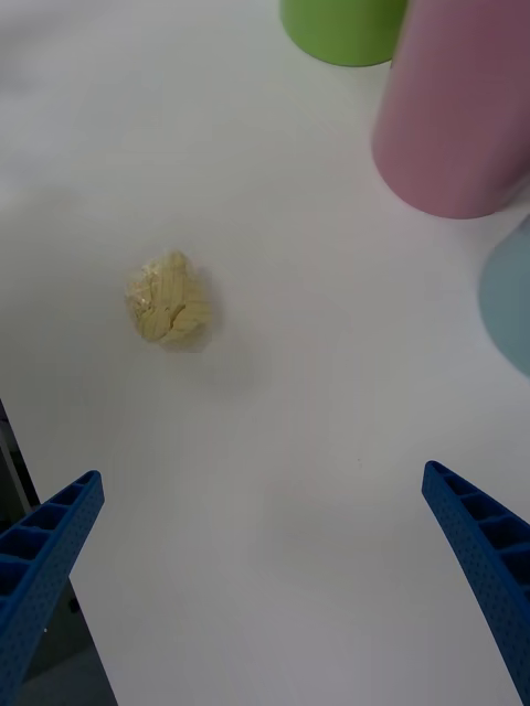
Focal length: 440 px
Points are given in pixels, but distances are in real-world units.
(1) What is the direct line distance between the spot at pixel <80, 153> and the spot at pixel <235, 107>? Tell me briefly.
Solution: Straight line: 0.156 meters.
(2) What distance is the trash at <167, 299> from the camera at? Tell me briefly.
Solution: Its depth is about 0.308 meters.
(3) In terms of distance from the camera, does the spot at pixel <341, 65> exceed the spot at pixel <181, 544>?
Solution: Yes.
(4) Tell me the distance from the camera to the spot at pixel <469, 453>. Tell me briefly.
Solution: The camera is 0.337 meters from the spot at pixel <469, 453>.
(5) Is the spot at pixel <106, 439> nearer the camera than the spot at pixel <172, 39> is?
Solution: Yes.
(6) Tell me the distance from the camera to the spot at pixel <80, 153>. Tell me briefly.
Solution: About 0.410 meters from the camera.
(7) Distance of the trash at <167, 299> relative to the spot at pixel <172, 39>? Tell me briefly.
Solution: roughly 0.313 meters
